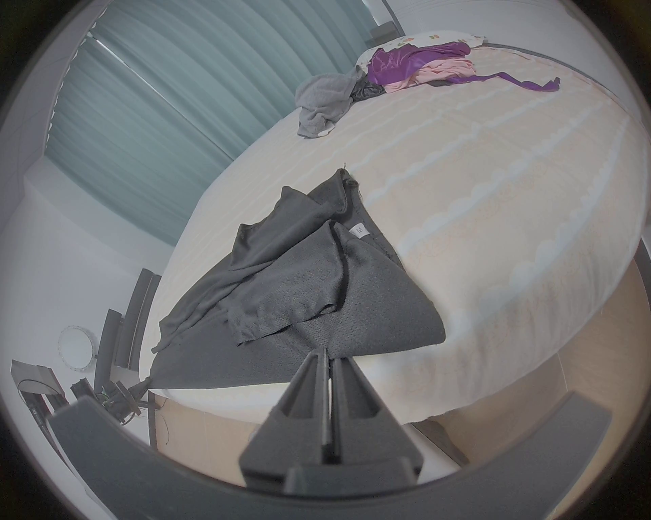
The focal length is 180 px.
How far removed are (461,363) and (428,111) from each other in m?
0.347

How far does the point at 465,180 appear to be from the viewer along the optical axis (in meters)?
0.131

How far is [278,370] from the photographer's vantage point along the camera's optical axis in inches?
5.14

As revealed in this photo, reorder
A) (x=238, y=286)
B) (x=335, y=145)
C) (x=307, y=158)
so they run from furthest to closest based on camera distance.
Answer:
1. (x=307, y=158)
2. (x=335, y=145)
3. (x=238, y=286)

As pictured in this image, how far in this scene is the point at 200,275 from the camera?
1.240 feet

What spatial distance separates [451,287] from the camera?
10.3 centimetres

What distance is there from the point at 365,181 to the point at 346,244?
0.111 metres

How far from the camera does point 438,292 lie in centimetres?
10.6

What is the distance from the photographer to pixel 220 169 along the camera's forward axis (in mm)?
1445

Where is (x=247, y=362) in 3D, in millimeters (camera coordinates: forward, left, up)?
(152, 78, -103)

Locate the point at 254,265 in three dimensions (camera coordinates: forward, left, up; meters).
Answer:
(0.209, 0.088, -0.007)

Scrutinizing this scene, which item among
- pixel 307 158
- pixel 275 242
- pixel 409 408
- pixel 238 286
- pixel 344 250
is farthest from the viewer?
pixel 307 158

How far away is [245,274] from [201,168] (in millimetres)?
1852

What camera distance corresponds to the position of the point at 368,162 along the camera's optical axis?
0.222 m

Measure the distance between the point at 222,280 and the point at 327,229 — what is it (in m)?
0.189

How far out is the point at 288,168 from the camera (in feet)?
1.215

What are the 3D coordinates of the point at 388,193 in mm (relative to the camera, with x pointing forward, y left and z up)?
(177, -68, 72)

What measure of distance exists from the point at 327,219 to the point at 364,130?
0.240 metres

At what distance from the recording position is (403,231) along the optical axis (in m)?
0.146

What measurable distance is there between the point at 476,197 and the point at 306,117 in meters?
0.400

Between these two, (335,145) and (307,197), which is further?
(335,145)

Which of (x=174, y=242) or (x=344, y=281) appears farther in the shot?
(x=174, y=242)

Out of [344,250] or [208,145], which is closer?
[344,250]
